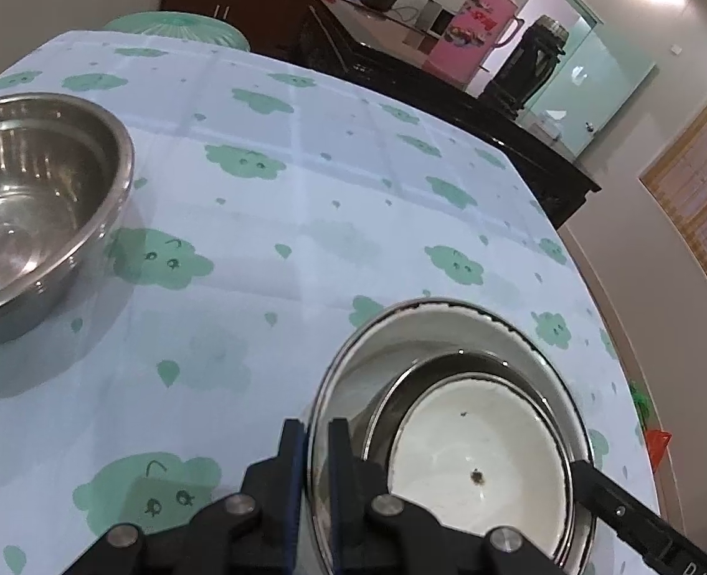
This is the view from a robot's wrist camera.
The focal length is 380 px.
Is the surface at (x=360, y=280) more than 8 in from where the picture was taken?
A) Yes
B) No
A
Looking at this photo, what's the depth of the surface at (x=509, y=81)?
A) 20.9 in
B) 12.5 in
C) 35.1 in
C
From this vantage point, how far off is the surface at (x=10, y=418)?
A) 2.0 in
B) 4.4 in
B
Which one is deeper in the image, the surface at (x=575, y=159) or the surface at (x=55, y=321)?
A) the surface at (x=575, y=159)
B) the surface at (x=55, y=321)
A
